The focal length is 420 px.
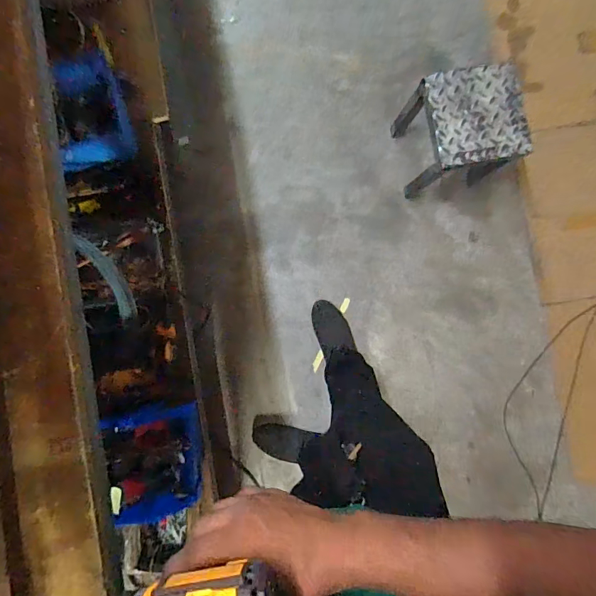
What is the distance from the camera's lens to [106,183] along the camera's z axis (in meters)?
0.96

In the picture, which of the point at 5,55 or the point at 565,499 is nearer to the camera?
the point at 5,55

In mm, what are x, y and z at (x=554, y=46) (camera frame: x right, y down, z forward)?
(784, -769, 1267)

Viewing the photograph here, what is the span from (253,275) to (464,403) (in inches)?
27.96

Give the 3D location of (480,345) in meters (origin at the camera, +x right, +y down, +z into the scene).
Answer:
(0.542, 0.141, 1.237)

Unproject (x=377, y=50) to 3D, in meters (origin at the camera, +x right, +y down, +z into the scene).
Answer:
(0.239, -0.745, 1.242)

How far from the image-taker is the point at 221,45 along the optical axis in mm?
1222

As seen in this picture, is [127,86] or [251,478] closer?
[127,86]

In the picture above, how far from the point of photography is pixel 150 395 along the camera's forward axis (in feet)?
2.93

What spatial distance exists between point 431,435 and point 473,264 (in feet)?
1.69

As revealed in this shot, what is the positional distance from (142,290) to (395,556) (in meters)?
0.73

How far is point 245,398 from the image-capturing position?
117.1 cm

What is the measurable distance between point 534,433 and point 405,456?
73.7 centimetres

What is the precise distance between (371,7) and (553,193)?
32.42 inches

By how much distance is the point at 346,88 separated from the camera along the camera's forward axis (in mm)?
1221

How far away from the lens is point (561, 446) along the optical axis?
119.3 cm

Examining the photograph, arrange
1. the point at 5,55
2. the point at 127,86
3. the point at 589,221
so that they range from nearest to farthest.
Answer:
the point at 5,55 → the point at 127,86 → the point at 589,221

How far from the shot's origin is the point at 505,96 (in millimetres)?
977

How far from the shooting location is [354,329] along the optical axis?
1.20 meters

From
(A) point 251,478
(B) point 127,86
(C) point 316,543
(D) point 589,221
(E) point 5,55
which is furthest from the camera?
(D) point 589,221

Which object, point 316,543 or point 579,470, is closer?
point 316,543

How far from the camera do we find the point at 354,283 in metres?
1.21

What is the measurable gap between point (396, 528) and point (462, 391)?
0.99 metres
